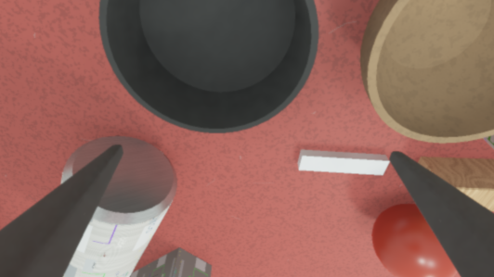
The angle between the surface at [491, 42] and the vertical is 45°.
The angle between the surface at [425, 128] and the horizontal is 86°.
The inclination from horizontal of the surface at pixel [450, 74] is 46°.
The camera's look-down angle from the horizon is 51°.
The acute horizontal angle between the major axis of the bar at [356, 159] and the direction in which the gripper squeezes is 1°.
